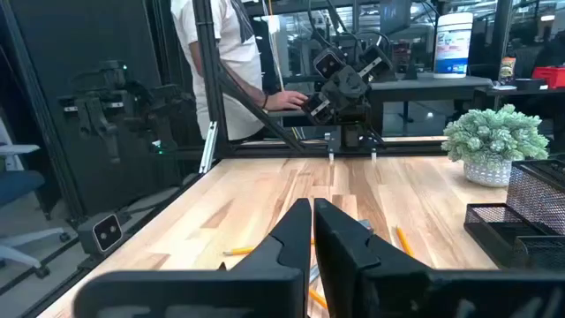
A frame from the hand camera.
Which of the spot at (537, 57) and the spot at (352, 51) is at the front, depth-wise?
The spot at (352, 51) is closest.
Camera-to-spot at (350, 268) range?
Its depth is about 0.2 feet.
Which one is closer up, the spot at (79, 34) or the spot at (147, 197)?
That's the spot at (79, 34).
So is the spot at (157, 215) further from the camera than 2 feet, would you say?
no
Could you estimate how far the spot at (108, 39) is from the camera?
The camera is 6.8 feet from the spot at (108, 39).
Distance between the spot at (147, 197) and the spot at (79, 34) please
It's about 4.3 feet.
